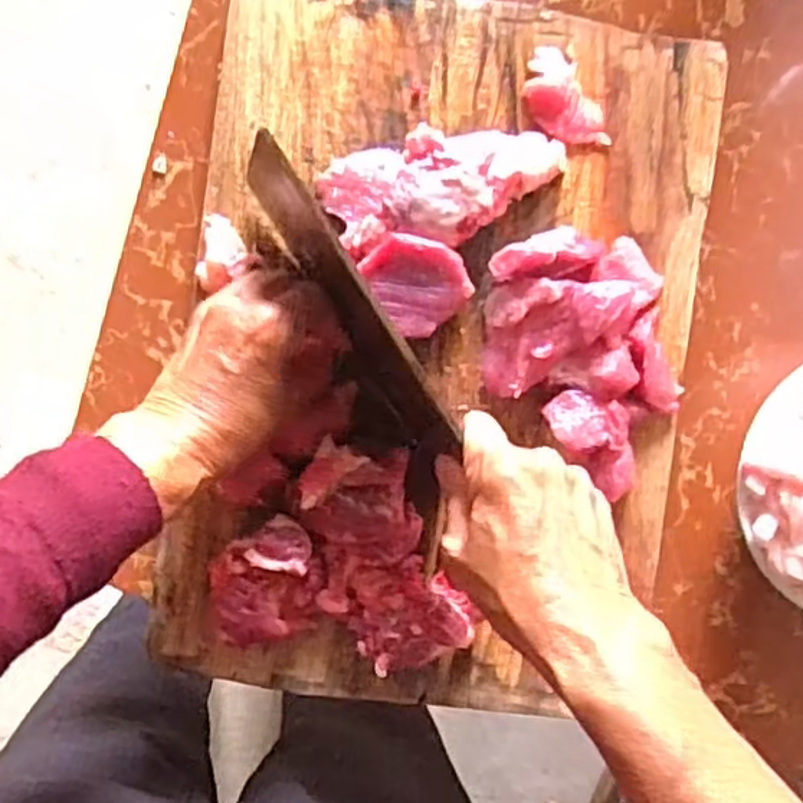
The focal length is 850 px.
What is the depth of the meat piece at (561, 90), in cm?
46.0
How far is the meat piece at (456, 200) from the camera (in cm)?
44.8
